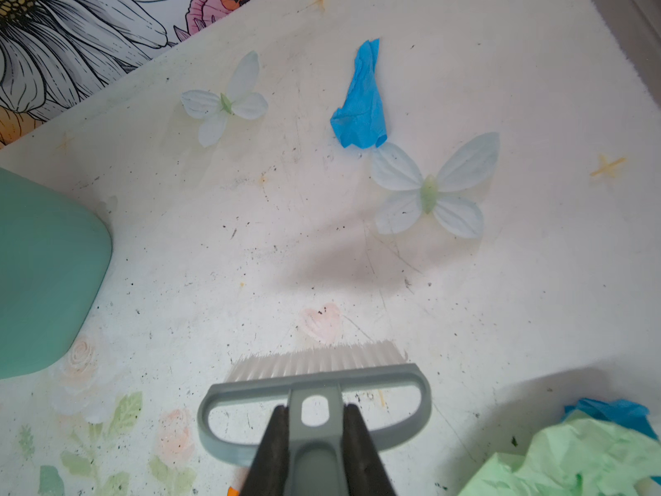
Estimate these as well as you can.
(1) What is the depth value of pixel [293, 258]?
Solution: Approx. 258 millimeters
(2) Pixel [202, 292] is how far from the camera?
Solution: Approx. 273 millimeters
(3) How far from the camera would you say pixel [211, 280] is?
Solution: Approx. 273 millimeters
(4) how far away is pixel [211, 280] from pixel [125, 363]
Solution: Approx. 127 millimeters
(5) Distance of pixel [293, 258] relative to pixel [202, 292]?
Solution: Approx. 101 millimeters
